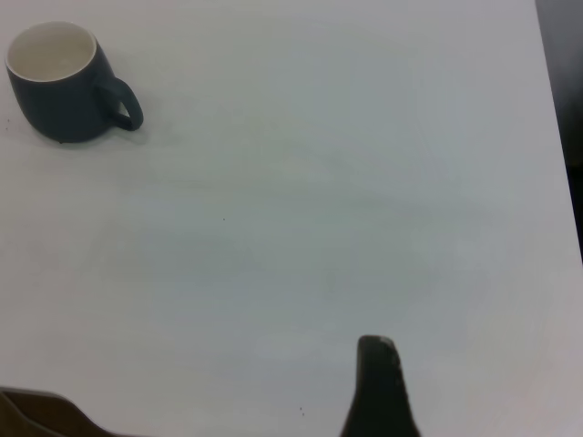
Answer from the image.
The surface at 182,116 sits 59 centimetres from the camera.
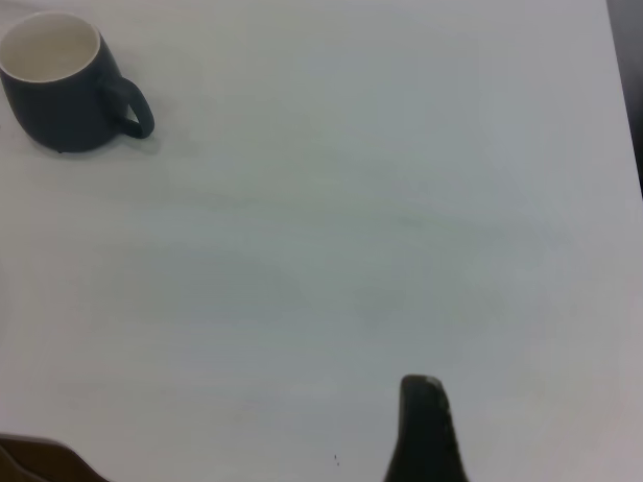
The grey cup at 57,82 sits 49 centimetres from the camera.
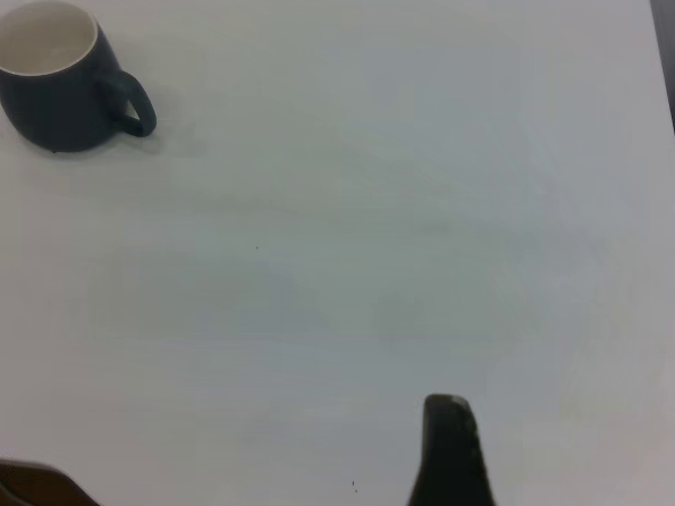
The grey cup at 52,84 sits 49 centimetres from the camera.
